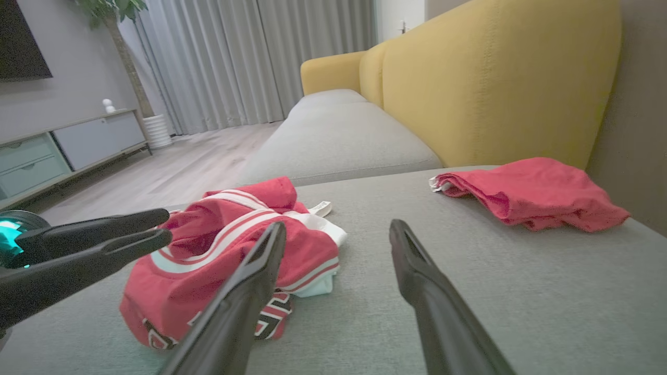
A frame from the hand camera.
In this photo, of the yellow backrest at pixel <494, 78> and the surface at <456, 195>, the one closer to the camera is the surface at <456, 195>.
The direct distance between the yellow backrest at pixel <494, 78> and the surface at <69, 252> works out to 0.651 m.
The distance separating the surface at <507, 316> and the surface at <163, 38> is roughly 4.341 m.
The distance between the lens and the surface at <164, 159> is 2.450 m.
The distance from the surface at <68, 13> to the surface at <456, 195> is 3.701 m.
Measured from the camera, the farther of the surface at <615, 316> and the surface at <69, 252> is the surface at <615, 316>.
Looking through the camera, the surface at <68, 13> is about 2.200 m away.
